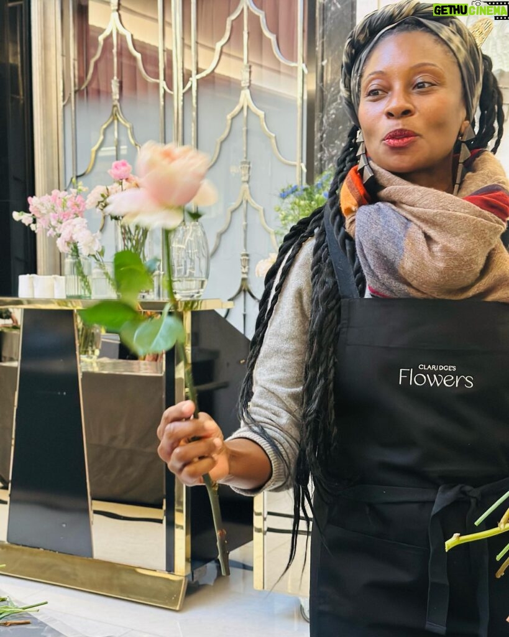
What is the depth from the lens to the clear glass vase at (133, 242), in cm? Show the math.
Opposite edges: (114, 220), (144, 260)
True span across the view ≈ 18.7 cm
Apparent span = sqrt((144 - 114)^2 + (260 - 220)^2) = 50 px
Focal length ≈ 700 px
Distance from the camera = focal length * true span / apparent span = 700 * 18.7 / 50 = 261.8 cm
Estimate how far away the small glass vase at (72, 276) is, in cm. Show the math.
Opposite edges: (72, 257), (72, 298)
True span across the view ≈ 16.0 cm
Apparent span = 298 - 257 = 41 px
Distance from the camera = focal length * true span / apparent span = 700 * 16.0 / 41 = 273.2 cm
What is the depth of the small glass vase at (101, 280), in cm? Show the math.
Opposite edges: (105, 261), (105, 299)
True span across the view ≈ 14.4 cm
Apparent span = 299 - 261 = 38 px
Distance from the camera = focal length * true span / apparent span = 700 * 14.4 / 38 = 265.3 cm
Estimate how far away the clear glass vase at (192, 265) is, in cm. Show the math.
Opposite edges: (188, 220), (192, 300)
True span across the view ≈ 28.6 cm
Apparent span = sqrt((192 - 188)^2 + (300 - 220)^2) = 80 px
Distance from the camera = focal length * true span / apparent span = 700 * 28.6 / 80 = 250.2 cm
